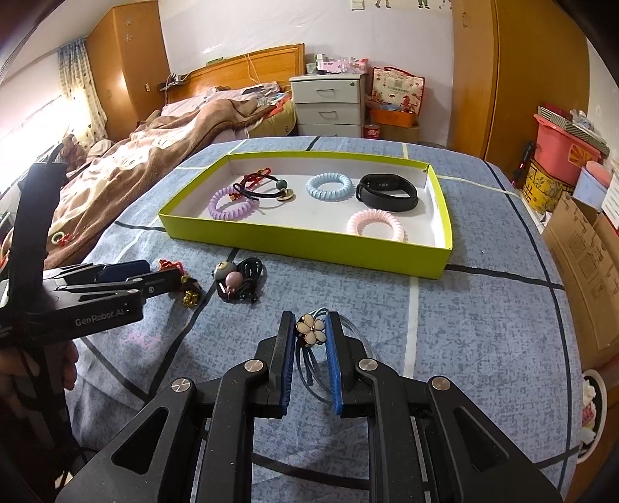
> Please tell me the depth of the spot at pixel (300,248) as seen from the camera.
Estimated at 18.5 cm.
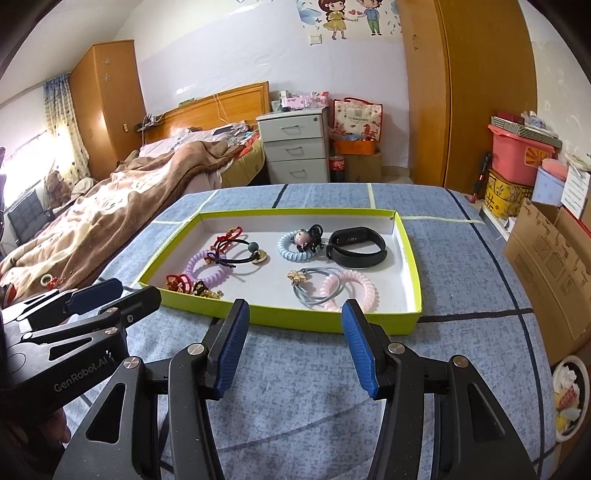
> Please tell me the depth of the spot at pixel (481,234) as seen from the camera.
Estimated at 23.7 cm.
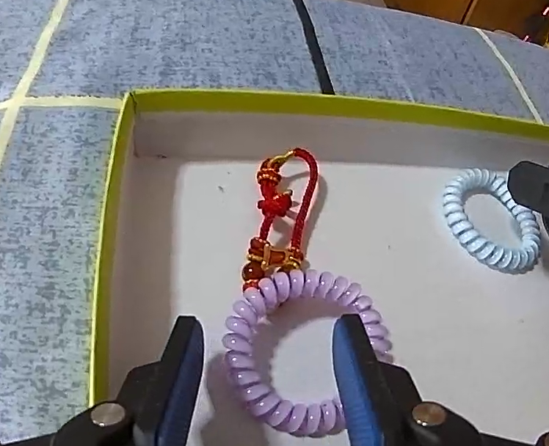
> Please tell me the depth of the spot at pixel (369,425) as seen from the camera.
Estimated at 7.9 cm.
